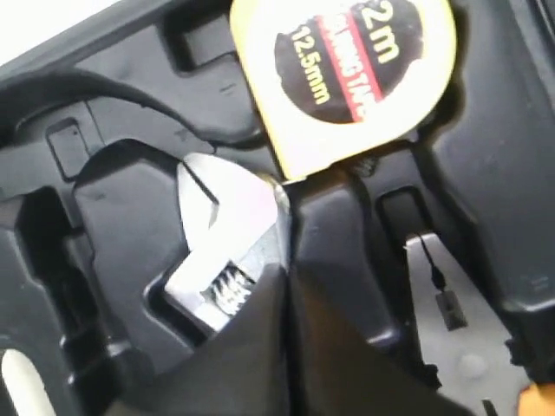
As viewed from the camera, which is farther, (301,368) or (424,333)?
(424,333)

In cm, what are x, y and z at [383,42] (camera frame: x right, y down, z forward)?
(2.8, -3.8, 11.1)

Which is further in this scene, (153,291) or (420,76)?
(153,291)

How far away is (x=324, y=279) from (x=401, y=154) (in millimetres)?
44

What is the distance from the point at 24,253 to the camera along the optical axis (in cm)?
15.8

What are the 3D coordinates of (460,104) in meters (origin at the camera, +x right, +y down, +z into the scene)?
(0.048, -0.023, 0.112)

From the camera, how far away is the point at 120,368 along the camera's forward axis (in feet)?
0.57

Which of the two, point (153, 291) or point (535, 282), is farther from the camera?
point (153, 291)

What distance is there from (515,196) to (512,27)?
42 millimetres

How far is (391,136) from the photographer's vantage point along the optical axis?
114 millimetres

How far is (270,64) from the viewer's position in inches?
4.63

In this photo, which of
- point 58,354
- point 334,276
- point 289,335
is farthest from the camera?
point 58,354

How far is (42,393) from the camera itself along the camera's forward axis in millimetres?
161

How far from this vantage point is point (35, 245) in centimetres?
16.1

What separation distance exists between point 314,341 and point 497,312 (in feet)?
0.23

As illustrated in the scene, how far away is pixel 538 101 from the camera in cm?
10.7

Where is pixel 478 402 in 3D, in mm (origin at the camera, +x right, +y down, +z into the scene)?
(59, 61, 125)

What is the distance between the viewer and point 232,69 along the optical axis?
0.13 m

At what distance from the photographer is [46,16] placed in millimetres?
148

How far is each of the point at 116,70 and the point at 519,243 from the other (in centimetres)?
12.6

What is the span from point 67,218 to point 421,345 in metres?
0.14

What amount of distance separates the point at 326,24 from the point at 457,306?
88 millimetres

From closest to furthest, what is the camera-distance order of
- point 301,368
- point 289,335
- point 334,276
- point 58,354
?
1. point 301,368
2. point 289,335
3. point 334,276
4. point 58,354
